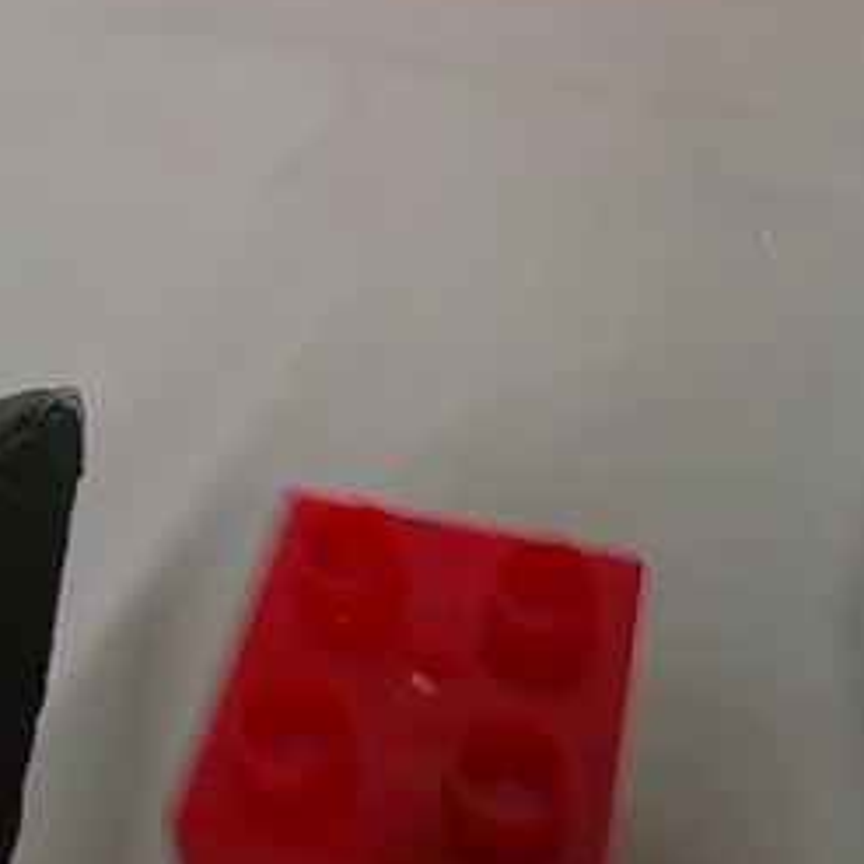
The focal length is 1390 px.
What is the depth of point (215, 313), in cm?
17.2
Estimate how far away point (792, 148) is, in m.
0.200
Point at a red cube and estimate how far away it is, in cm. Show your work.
Pixel: (411, 785)
Endpoints: (206, 731), (606, 831)
Span in pixels = sqrt((606 - 206)^2 + (831 - 731)^2) = 412 px
Real span ≈ 3.0 cm
Depth = focal length * real span / span in pixels = 1390 * 3.0 / 412 = 10.1 cm
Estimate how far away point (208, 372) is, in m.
0.164
